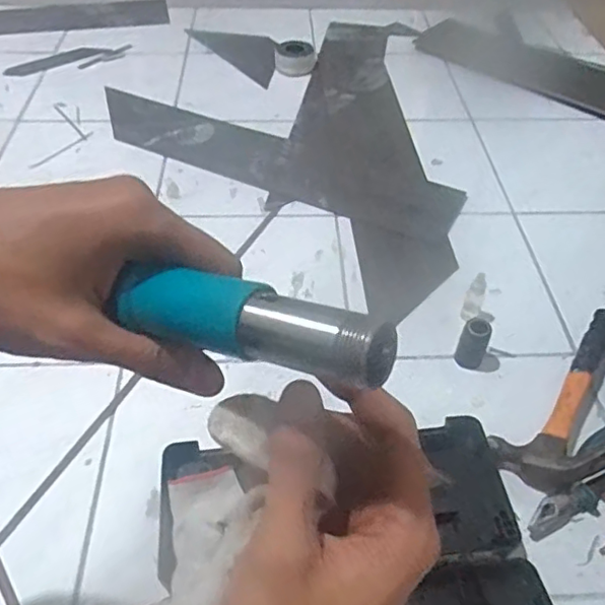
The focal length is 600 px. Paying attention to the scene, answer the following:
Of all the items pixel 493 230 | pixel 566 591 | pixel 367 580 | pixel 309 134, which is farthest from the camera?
pixel 309 134

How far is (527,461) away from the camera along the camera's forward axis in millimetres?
649

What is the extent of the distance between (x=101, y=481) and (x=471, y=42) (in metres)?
1.29

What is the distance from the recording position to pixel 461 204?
3.340ft

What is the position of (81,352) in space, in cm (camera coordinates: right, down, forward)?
(-9.0, 2.1, 24.3)

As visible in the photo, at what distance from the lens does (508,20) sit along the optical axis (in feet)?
4.91

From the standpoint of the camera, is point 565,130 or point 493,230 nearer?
point 493,230

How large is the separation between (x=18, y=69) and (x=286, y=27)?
25.22 inches

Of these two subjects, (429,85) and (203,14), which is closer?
(429,85)

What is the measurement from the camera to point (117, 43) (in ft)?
4.71

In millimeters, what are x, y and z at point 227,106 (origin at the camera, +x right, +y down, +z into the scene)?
(-154, -404, 1225)

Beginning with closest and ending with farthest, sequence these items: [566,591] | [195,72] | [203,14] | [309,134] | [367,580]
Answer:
[367,580]
[566,591]
[309,134]
[195,72]
[203,14]

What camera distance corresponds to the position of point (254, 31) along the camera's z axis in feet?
4.83

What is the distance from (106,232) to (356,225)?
29.44 inches

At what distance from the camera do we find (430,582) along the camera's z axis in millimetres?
569

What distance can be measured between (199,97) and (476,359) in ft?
2.69

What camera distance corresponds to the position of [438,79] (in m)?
1.33

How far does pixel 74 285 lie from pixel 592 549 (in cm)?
61.5

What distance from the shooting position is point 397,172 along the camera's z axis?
105.7 centimetres

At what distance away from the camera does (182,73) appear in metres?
1.30

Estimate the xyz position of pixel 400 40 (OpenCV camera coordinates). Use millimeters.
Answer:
(242, -649, 1471)

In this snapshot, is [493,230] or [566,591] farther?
[493,230]

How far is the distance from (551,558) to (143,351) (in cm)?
54.9
